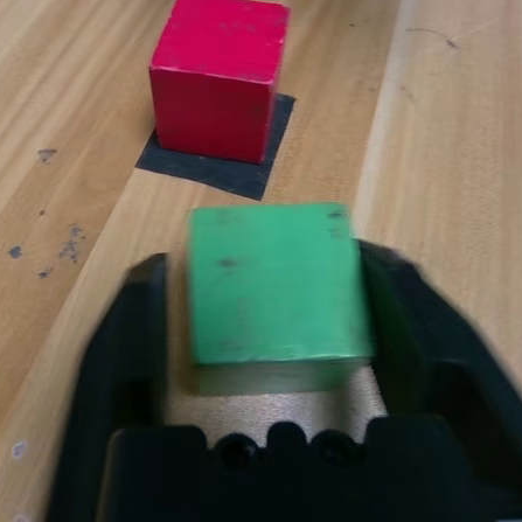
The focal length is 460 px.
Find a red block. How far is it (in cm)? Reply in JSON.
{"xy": [218, 51], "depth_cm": 15.1}
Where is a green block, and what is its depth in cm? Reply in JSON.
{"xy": [276, 289], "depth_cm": 11.3}
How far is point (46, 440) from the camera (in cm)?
13.0
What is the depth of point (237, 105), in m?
0.155
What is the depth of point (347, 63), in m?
0.202
